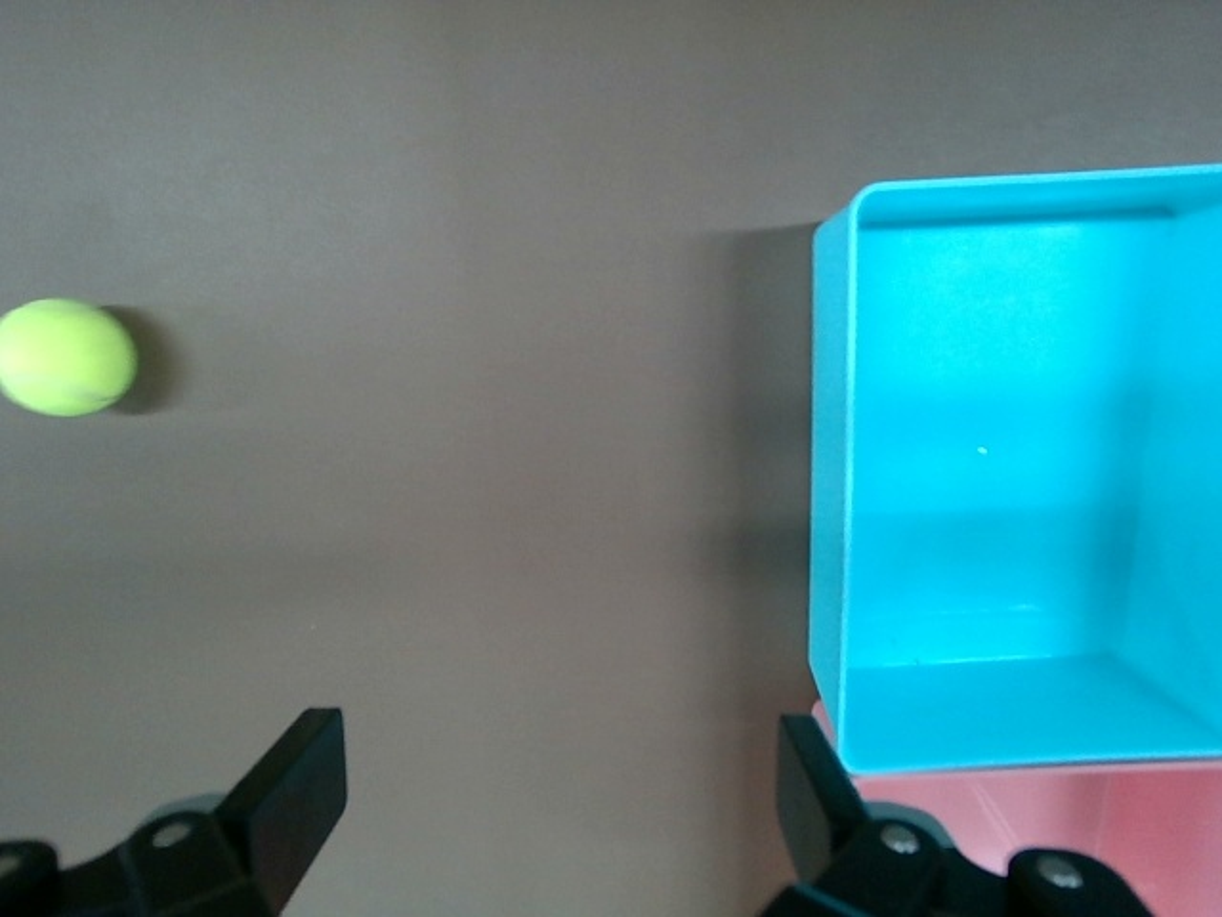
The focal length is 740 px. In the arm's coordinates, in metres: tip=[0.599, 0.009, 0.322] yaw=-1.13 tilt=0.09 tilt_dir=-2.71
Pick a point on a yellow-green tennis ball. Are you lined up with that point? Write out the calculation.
Yellow-green tennis ball: at (67, 358)
Spot straight below the gripper: (594, 454)
Error right in the picture: about -0.298 m
Error up in the picture: about 0.067 m
Picture right, in the arm's axes = (cos(yaw), sin(yaw)) = (cos(-1.13), sin(-1.13)) = (0.427, -0.904)
Picture up, in the arm's axes = (-sin(yaw), cos(yaw)) = (0.904, 0.427)
Move = error right * picture right + error up * picture up = -0.298 * (0.427, -0.904) + 0.067 * (0.904, 0.427) = (-0.067, 0.298) m
Target = tip + move = (0.599, 0.009) + (-0.067, 0.298) = (0.532, 0.307) m
Length of the move = sqrt((-0.067)^2 + 0.298^2) = 0.305 m
Lined up (within 0.02 m)? 0.305 >= 0.02, so no
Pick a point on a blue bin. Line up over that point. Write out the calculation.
Blue bin: at (827, 478)
Spot straight below the gripper: (594, 454)
Error right in the picture: about 0.137 m
Error up in the picture: about -0.006 m
Picture right, in the arm's axes = (cos(yaw), sin(yaw)) = (cos(-1.13), sin(-1.13)) = (0.427, -0.904)
Picture up, in the arm's axes = (-sin(yaw), cos(yaw)) = (0.904, 0.427)
Move = error right * picture right + error up * picture up = 0.137 * (0.427, -0.904) + (-0.006) * (0.904, 0.427) = (0.053, -0.126) m
Target = tip + move = (0.599, 0.009) + (0.053, -0.126) = (0.652, -0.117) m
Length of the move = sqrt(0.053^2 + (-0.126)^2) = 0.137 m
Lined up already (within 0.02 m)? 0.137 >= 0.02, so no
